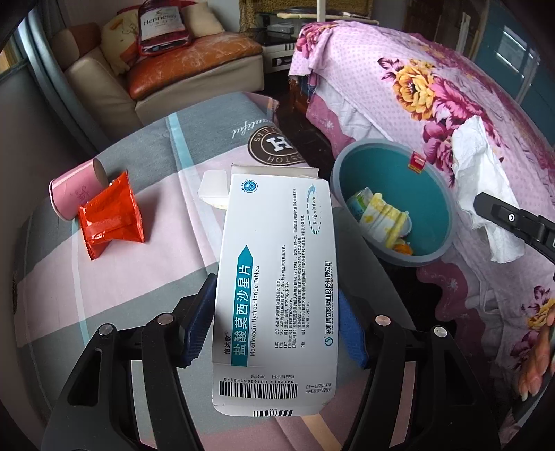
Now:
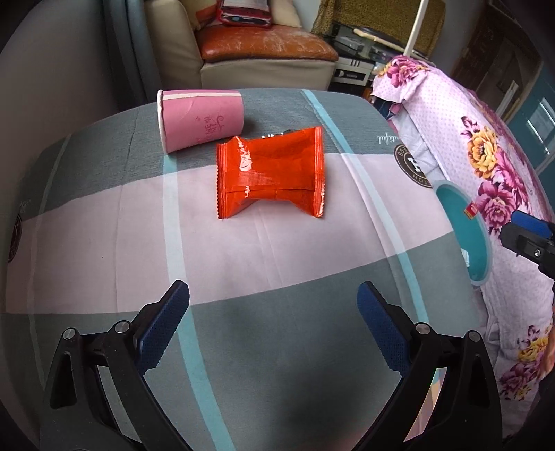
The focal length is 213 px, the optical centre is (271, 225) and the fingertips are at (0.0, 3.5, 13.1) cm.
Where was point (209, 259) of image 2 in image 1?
[90, 289]
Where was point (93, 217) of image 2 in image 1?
[46, 273]
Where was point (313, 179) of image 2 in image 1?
[132, 214]
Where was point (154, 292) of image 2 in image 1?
[72, 313]
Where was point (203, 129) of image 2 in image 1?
[77, 199]
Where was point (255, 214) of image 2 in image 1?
[110, 251]
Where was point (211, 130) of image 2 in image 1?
[83, 197]
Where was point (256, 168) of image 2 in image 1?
[93, 222]
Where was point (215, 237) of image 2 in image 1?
[91, 273]
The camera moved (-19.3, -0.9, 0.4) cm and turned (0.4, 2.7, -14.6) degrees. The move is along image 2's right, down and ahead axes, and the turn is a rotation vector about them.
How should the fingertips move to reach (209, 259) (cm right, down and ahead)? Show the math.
Same point in image 1: (90, 289)
Lens distortion: too large to triangulate
Depth by eye ≈ 16.7 cm
Right of the camera = (x − centre x) × depth / focal length = (209 − 271) × 16.7 / 213 = -4.9 cm
Down from the camera = (y − centre y) × depth / focal length = (259 − 225) × 16.7 / 213 = 2.7 cm
Offset = (right, down, depth) − fingertips = (-4.9, 2.7, 16.7) − (0.0, 3.5, 13.1) = (-4.9, -0.8, 3.6) cm
Would closing now pinch that exact spot? no
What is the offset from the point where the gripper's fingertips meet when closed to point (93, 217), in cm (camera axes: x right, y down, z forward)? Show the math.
Same point in image 1: (46, 273)
Lens distortion: too large to triangulate
Depth by eye ≈ 16.7 cm
Right of the camera ≈ -18.8 cm
Down from the camera ≈ -0.9 cm
Offset = (right, down, depth) − fingertips = (-18.8, -0.9, 16.7) − (0.0, 3.5, 13.1) = (-18.8, -4.4, 3.6) cm
Would closing now pinch that exact spot? no
